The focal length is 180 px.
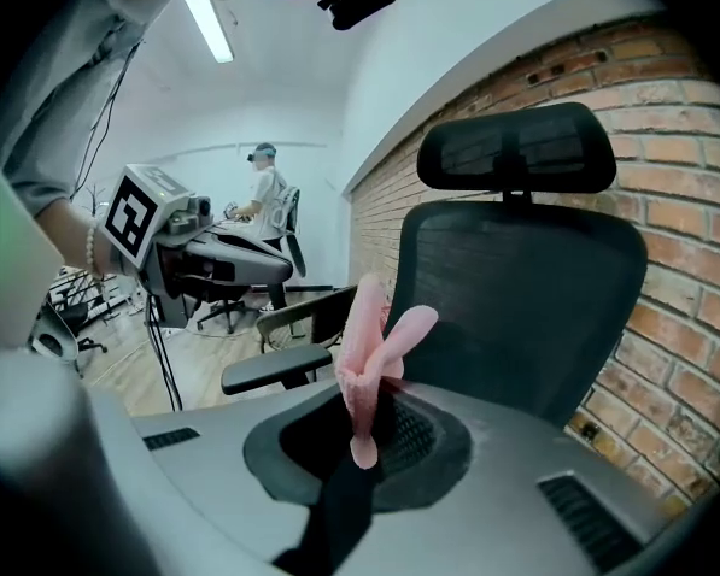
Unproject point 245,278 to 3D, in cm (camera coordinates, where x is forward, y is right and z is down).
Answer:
(17.1, -11.9, -0.9)

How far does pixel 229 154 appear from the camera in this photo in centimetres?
211.5

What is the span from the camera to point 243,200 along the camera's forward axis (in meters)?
2.386

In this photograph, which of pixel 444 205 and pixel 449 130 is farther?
pixel 444 205

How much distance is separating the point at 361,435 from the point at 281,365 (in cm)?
33.0

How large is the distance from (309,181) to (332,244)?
3.518 feet

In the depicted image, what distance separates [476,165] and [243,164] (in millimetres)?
3310

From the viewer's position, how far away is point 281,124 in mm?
2146

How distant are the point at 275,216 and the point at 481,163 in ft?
5.983

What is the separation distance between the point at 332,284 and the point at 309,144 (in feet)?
7.763

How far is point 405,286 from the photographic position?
50.9 centimetres

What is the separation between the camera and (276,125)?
2.138 meters

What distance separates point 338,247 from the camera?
9.492ft

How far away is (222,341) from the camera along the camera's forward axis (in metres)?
1.460

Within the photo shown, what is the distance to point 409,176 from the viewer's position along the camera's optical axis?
0.911 metres

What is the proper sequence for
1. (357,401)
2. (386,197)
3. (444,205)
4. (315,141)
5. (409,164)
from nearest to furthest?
(357,401), (444,205), (409,164), (386,197), (315,141)

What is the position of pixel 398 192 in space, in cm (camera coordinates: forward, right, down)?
(106.2, 24.7, -61.4)

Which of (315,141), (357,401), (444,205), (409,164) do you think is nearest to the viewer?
(357,401)

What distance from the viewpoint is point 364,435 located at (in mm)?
95

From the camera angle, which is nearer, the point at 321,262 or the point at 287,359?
the point at 287,359

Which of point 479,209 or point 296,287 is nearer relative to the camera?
point 479,209

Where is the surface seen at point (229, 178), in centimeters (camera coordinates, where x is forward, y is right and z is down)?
(223.3, -206.7, -170.2)

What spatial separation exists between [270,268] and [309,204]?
2868 millimetres
